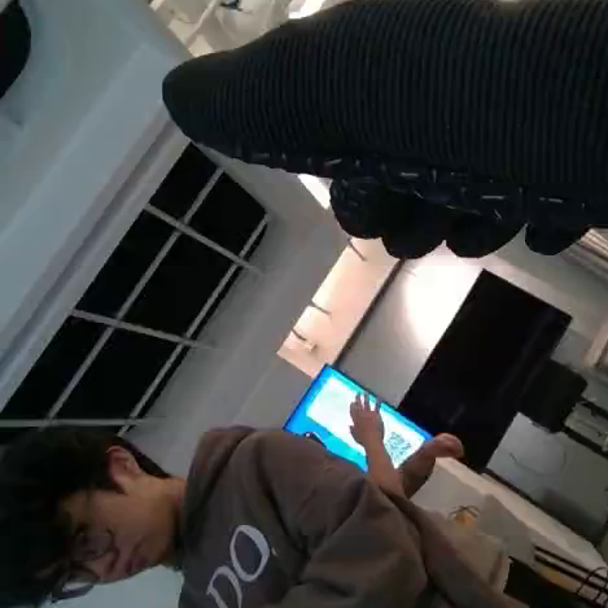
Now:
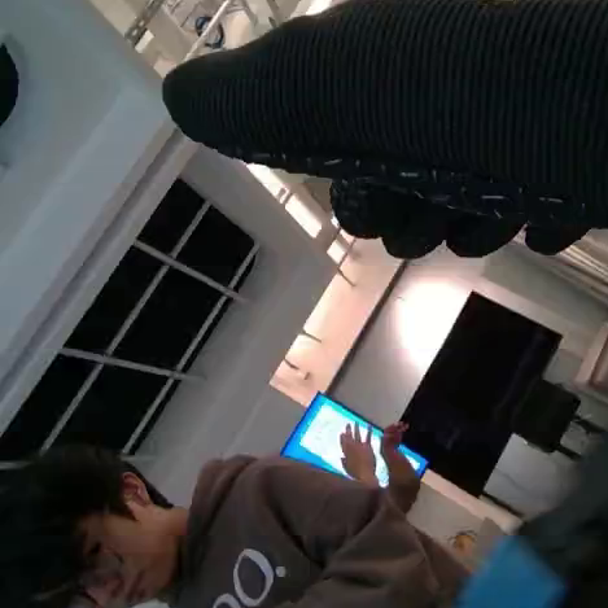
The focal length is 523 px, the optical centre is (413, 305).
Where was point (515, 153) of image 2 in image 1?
on the gripper
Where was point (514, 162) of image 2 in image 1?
on the gripper
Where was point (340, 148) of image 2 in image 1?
on the gripper
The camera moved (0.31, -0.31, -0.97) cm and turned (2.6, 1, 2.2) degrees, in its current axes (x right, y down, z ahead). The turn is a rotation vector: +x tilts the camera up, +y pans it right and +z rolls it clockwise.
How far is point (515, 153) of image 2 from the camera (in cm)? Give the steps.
In image 1: it moves with the camera, so can't triangulate
Depth by eye ≈ 6.9 cm
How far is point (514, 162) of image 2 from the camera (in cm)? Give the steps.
In image 1: it moves with the camera, so can't triangulate
Depth by eye ≈ 6.9 cm
